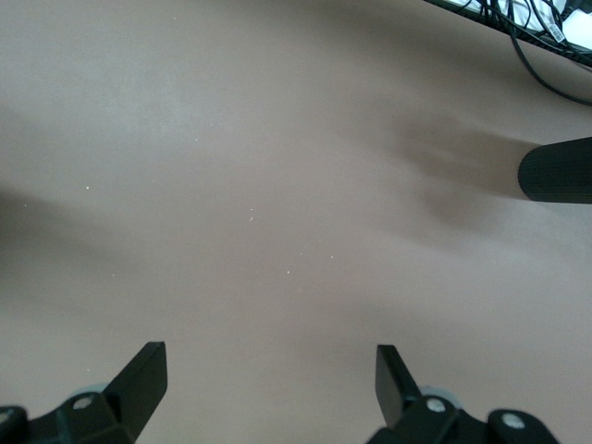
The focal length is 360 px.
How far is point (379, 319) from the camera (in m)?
0.614
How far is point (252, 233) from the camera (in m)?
0.591
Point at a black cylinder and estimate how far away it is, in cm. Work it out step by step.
Pixel: (553, 171)
Edges: (555, 143), (555, 202)
Apparent span = 202 − 143 = 59 px
Physical span ≈ 8.8 cm
Depth = focal length × physical span / apparent span = 360 × 8.8 / 59 = 53.7 cm
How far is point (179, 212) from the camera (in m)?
0.583
